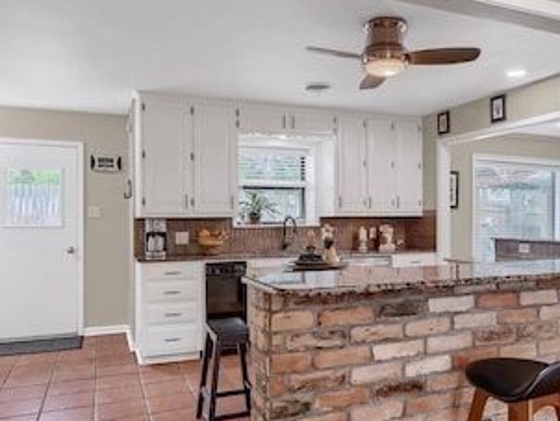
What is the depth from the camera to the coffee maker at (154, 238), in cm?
492.2
